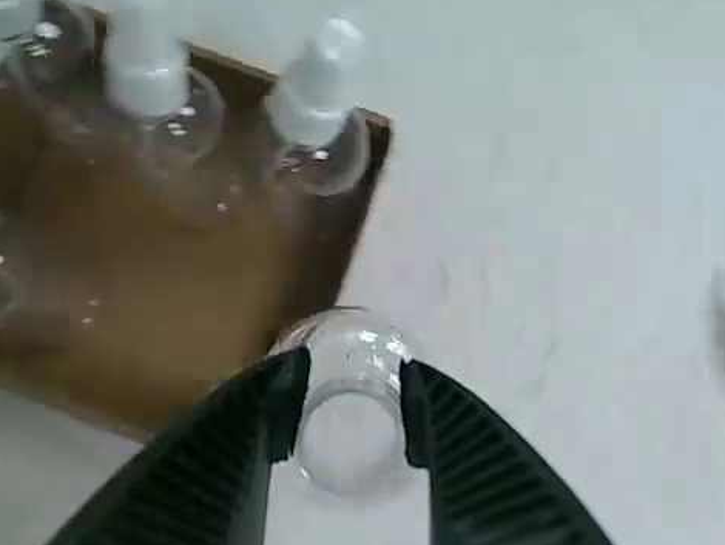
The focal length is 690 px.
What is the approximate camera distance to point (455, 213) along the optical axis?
34.1 centimetres

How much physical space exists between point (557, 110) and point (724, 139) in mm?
87

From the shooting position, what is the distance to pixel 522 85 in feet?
1.17

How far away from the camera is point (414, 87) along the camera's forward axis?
1.155 ft

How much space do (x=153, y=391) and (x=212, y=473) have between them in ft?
0.75

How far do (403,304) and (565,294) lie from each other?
0.08 meters

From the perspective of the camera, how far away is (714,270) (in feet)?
1.12

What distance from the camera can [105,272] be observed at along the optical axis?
32.5 cm

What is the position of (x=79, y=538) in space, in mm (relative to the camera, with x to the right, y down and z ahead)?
(-34, 32, 85)

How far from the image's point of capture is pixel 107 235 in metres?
0.33

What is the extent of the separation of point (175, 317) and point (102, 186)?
0.07 metres

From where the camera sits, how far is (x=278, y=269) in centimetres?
33.2

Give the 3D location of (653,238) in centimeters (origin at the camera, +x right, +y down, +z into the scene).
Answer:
(14.5, -1.7, 34.4)

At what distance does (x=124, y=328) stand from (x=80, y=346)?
0.02 meters

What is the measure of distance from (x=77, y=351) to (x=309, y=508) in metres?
0.13

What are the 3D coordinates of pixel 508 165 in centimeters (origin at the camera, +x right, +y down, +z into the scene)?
(7.3, -5.3, 34.7)

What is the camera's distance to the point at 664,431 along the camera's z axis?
32.9 centimetres

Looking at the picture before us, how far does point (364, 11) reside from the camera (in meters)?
0.36
